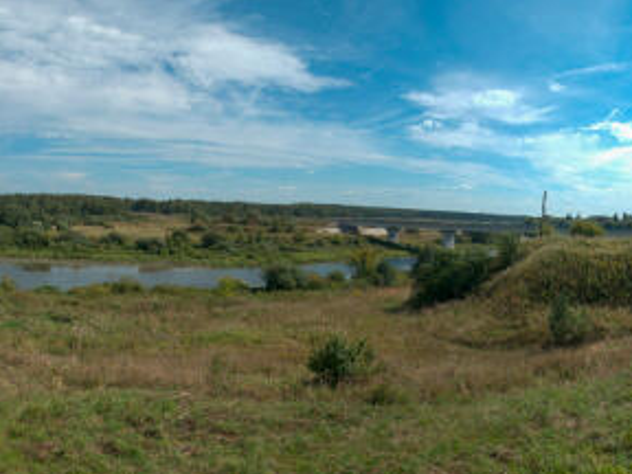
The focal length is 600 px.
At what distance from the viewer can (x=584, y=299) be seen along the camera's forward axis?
22929 mm

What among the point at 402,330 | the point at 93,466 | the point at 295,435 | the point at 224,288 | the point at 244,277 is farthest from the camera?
the point at 244,277

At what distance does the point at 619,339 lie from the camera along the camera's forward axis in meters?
15.8

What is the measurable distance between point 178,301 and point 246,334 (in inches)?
691

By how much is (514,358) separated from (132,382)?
9.15 metres

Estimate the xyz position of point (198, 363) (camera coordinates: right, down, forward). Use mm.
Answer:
(-2442, 2546, 11913)

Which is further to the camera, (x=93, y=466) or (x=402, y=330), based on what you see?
(x=402, y=330)

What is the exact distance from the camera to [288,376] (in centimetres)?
1034

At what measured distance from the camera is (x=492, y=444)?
5890 millimetres

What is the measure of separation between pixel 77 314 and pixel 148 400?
19725 mm

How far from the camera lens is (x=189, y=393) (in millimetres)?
8151

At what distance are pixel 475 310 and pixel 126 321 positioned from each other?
44.7 feet

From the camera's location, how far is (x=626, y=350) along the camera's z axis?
12491 mm

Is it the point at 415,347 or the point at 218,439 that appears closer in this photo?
the point at 218,439

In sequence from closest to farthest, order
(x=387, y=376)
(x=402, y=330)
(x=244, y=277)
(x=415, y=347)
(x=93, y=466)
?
(x=93, y=466)
(x=387, y=376)
(x=415, y=347)
(x=402, y=330)
(x=244, y=277)

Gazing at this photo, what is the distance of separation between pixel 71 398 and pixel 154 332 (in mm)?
12625

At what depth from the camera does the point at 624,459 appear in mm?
5563

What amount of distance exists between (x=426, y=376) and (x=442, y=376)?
0.25 m

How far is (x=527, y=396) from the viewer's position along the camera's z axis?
8.11 m

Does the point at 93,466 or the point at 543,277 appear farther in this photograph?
the point at 543,277

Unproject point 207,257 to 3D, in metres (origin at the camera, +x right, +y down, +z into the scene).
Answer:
(-14.66, 2.76, 77.15)

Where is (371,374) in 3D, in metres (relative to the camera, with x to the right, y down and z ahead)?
(0.85, 2.30, 10.27)

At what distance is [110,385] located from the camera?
342 inches
